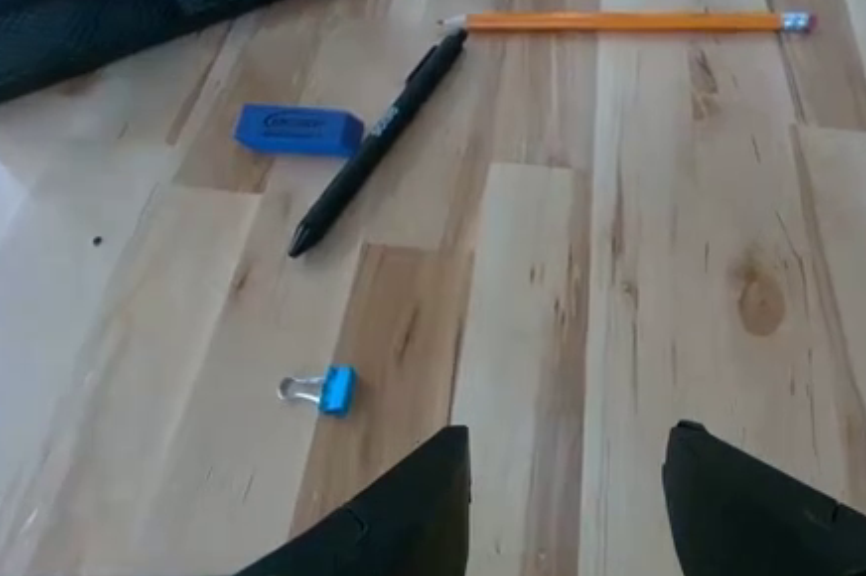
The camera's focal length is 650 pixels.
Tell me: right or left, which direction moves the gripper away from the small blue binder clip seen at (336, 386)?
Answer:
right
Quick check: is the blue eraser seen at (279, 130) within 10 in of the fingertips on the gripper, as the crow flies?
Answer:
yes
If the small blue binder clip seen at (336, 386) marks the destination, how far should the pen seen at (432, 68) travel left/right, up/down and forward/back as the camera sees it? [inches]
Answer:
0.8 left / 5.3 down / 2.9 back
